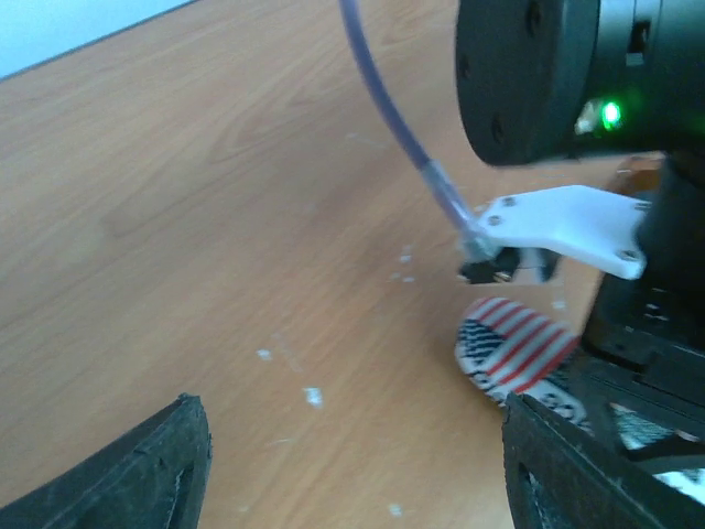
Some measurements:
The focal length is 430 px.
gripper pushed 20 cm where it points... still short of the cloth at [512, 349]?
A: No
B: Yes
A
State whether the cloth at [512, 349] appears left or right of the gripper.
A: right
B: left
A
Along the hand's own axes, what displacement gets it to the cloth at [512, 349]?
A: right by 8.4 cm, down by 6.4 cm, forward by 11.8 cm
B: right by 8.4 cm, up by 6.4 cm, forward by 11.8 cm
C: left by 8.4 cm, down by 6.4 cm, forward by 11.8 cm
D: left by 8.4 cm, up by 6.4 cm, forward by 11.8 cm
A
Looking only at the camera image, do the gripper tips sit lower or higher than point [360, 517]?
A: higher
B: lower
A
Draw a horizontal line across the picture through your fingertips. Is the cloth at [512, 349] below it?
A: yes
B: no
B
